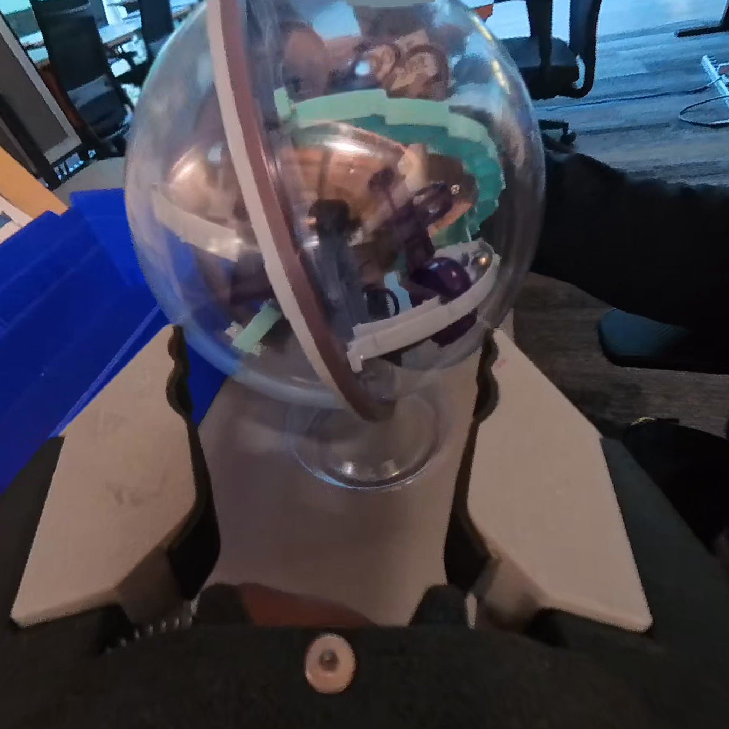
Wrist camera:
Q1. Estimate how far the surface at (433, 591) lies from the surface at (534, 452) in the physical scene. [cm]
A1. 3.7 centimeters

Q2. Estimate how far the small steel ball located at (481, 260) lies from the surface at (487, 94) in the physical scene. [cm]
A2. 4.8 centimeters

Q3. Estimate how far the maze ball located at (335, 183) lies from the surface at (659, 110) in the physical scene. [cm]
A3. 300.2 centimeters

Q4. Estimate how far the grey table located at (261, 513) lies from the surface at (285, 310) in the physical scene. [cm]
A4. 19.2 centimeters

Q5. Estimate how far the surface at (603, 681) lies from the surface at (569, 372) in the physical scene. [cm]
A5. 133.0 centimeters

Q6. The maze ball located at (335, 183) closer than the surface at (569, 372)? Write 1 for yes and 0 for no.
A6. 1

